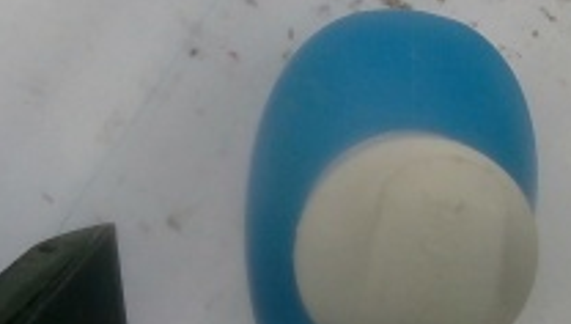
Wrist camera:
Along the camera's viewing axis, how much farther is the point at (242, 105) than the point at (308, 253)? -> 190 millimeters
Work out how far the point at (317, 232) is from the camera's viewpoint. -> 78 millimeters
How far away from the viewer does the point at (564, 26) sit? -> 260 millimeters
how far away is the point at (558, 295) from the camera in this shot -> 278 millimeters
